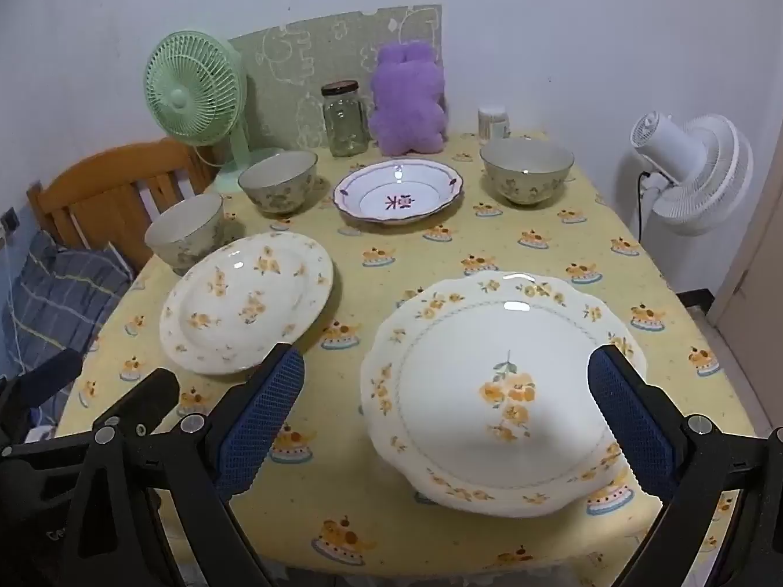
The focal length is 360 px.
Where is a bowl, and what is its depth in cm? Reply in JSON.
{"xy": [536, 175], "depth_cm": 41.8}
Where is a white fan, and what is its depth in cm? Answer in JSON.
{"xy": [703, 159], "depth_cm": 58.1}
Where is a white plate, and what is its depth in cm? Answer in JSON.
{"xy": [478, 401], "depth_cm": 25.5}
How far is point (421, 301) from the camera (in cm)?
30.7
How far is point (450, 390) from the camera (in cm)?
26.3
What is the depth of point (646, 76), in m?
0.678
